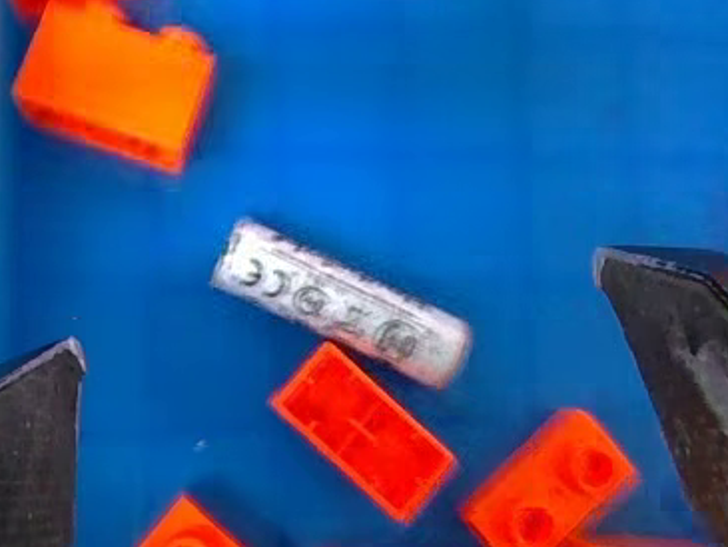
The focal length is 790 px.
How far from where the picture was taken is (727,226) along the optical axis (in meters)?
0.179

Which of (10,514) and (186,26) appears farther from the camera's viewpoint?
(186,26)

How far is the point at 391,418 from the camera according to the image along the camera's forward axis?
143 millimetres

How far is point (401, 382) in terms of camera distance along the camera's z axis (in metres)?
0.154

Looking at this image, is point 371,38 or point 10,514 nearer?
point 10,514

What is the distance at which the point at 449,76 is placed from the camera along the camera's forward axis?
0.542 feet

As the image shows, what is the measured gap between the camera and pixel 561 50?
0.173 metres

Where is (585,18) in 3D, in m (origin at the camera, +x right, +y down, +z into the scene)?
(0.047, -0.055, 0.176)

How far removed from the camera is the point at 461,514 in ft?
0.504

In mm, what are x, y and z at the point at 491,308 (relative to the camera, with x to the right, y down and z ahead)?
(25, 7, 162)

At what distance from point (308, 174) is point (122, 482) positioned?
68 millimetres

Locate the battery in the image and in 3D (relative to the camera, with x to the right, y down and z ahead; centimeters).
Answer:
[340,304], at (-0.5, 0.6, 14.4)

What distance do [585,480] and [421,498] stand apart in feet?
0.107

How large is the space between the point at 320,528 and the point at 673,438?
0.074 m

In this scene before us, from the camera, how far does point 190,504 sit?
134mm

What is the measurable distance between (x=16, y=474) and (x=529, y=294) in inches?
4.45

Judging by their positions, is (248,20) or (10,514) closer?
(10,514)

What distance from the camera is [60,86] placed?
0.444 feet
